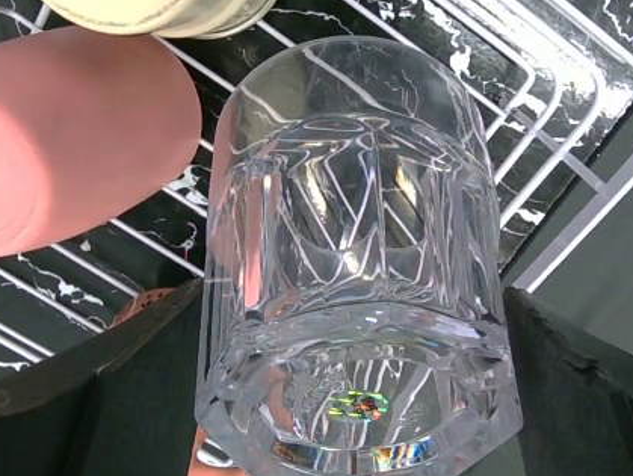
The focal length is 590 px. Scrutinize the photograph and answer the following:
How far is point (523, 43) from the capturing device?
260mm

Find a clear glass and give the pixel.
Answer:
(351, 260)

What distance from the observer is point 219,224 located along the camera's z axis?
0.135 metres

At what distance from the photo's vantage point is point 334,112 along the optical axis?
135 millimetres

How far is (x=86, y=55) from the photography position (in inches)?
8.08

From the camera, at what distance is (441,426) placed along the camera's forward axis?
12.7 cm

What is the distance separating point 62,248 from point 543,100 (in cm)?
26.4

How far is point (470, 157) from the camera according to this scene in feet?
0.464

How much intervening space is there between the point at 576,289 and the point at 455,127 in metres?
0.194

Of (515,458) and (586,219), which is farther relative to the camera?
(515,458)

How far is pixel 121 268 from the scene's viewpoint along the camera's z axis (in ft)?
1.100

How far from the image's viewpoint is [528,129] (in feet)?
0.900

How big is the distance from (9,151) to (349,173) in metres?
0.104

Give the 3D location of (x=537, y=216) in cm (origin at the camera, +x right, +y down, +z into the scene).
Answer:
(11.2, -1.1, 29.0)

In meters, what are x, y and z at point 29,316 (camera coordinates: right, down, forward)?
(-0.166, 0.045, 0.357)

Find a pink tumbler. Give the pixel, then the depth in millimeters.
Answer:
[33,162], 172 millimeters

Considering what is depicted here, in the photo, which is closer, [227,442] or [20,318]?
[227,442]

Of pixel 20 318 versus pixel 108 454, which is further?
pixel 20 318

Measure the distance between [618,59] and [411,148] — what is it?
183 millimetres
